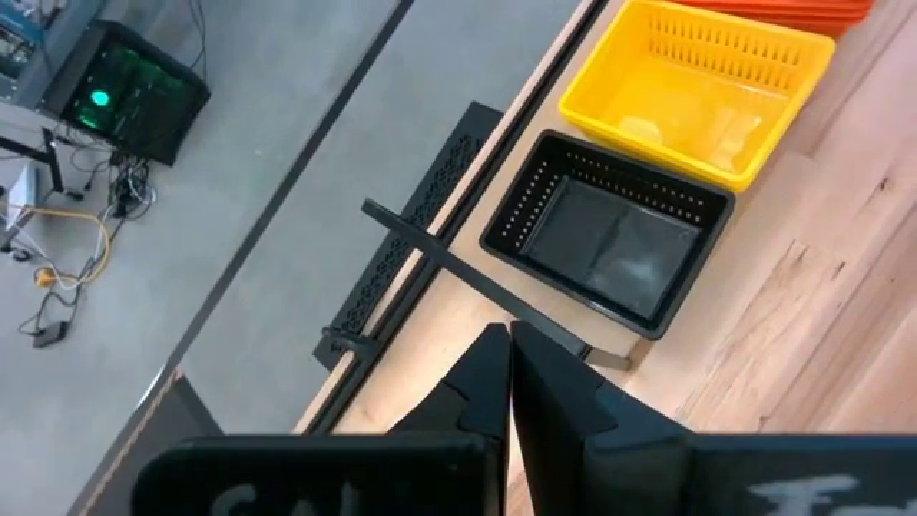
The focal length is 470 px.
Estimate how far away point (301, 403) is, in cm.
167.2
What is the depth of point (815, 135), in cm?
39.8
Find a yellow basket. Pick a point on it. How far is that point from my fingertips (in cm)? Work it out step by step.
Where the fingertips would meet: at (506, 343), depth ≈ 11.0 cm
Yellow basket: at (689, 91), depth ≈ 38.9 cm
Ahead = object depth − fingertip depth = 38.9 − 11.0 = 27.9 cm
Right of the fingertips ≈ 18.1 cm
Down from the fingertips ≈ -16.4 cm
Straight-line distance = √(ahead² + right² + down²) = √(27.9² + 18.1² + (-16.4)²) = 37.1 cm
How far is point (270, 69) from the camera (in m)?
2.29
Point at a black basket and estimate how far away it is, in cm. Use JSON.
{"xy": [606, 224], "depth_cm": 40.7}
